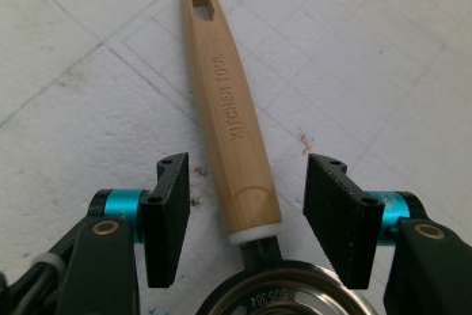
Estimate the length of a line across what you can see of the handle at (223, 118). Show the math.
Real span ≈ 2.2 cm
Edge pixels: (200, 124), (254, 112)
Apparent span = √((254 - 200)² + (124 - 112)²) = 55 px
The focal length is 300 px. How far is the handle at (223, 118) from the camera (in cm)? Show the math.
Depth = focal length × real span / apparent span = 300 × 2.2 / 55 = 12.0 cm
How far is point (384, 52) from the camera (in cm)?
15.0
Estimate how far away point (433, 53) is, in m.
0.15
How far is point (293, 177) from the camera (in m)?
0.13
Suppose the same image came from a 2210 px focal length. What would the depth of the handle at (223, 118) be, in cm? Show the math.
Depth = focal length × real span / apparent span = 2210 × 2.2 / 55 = 88.4 cm
